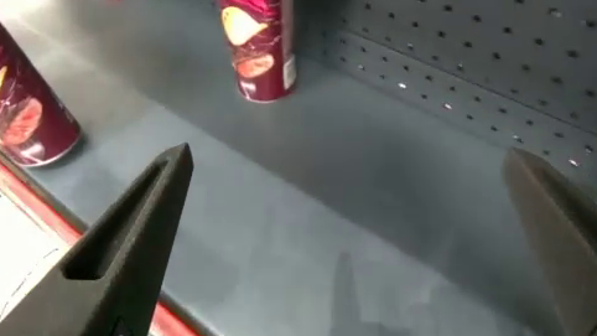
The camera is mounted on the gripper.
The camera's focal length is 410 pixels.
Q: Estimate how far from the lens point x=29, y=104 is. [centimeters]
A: The depth is 35 cm.
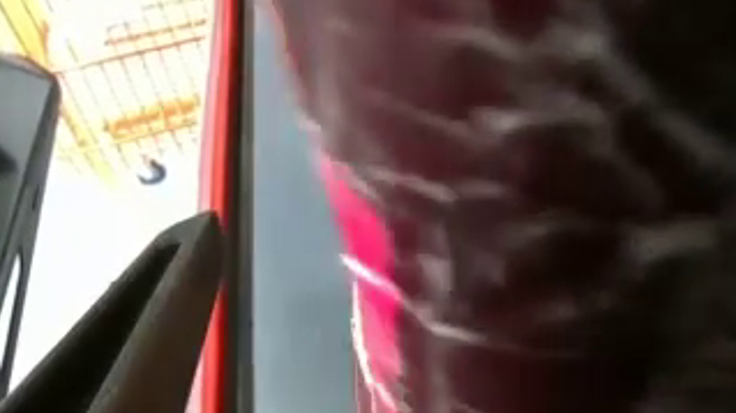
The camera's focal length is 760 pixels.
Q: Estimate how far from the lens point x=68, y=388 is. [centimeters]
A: The depth is 9 cm.
